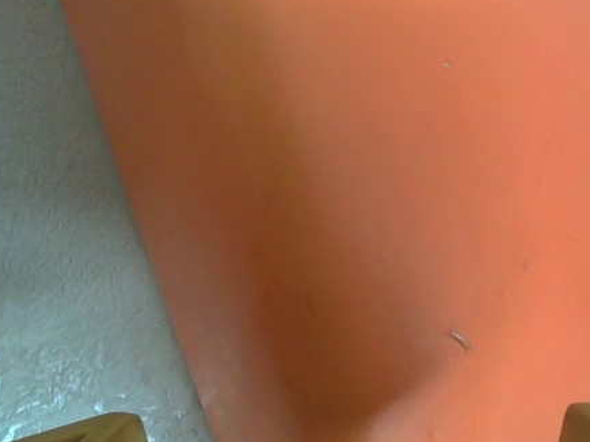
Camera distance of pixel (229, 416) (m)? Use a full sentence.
Pixel (229, 416) is at a depth of 0.130 m.
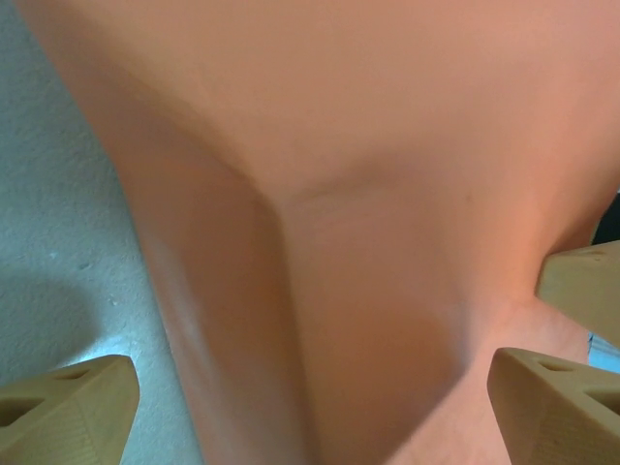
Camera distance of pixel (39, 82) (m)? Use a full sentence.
Pixel (39, 82) is at a depth of 0.083 m.
